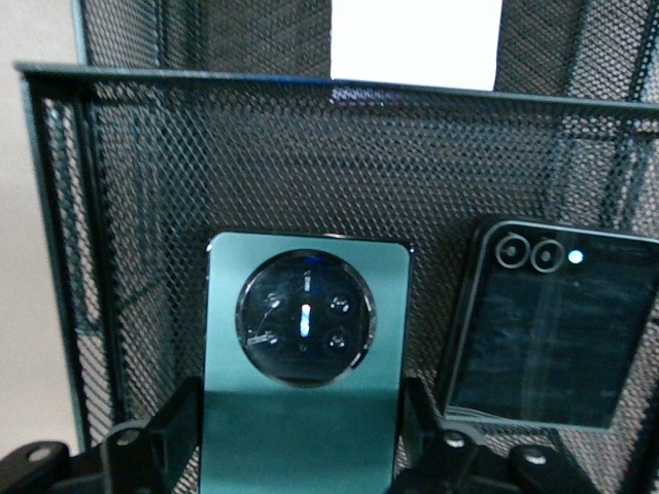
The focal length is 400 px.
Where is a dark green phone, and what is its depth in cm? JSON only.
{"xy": [305, 395], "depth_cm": 13.8}
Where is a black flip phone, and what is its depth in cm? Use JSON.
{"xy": [551, 324], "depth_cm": 15.1}
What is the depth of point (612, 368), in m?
0.158
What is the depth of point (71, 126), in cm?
11.9
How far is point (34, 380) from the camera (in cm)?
29.9
